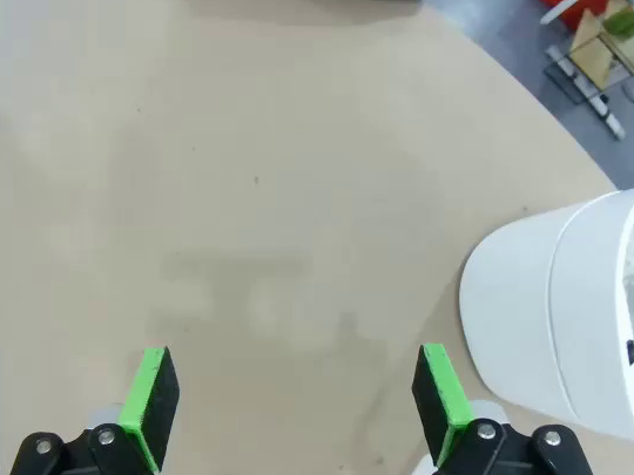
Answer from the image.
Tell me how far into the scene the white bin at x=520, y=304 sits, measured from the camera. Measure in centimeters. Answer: Around 21.8 cm.
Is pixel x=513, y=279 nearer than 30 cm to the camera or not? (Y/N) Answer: Y
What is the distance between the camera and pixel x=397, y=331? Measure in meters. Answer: Depth: 0.262 m.
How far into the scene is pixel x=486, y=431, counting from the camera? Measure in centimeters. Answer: Roughly 9.0 cm.
